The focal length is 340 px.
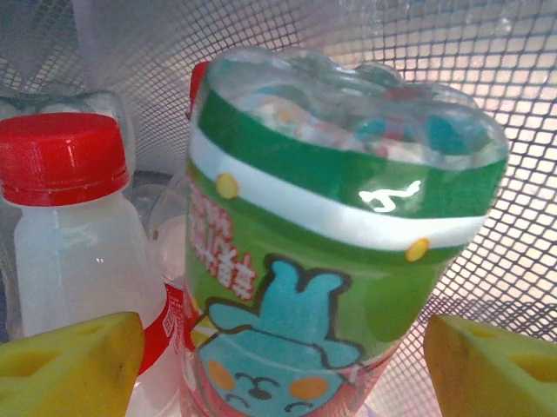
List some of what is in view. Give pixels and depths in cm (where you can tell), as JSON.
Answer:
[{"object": "green-label bottle", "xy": [339, 234], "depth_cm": 6.2}, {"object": "white bottle", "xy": [70, 243]}]

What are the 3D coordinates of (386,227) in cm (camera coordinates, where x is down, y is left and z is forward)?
(0.3, -2.0, 6.1)

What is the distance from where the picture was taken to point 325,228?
62 mm

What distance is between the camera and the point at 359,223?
2.39 inches

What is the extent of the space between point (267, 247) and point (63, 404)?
4.7 centimetres

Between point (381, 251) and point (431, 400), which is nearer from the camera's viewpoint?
point (381, 251)

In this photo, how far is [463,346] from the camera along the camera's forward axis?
0.07m

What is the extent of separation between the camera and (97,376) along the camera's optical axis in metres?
0.07

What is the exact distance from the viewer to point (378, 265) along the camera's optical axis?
0.07m

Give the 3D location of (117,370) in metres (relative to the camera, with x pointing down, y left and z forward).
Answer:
(0.039, 0.039, 0.080)

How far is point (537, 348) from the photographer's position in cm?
7.0

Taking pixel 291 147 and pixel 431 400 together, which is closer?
pixel 291 147

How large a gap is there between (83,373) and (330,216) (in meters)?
0.06

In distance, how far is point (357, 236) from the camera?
62mm

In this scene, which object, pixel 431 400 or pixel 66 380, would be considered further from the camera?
pixel 431 400

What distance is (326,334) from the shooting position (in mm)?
76
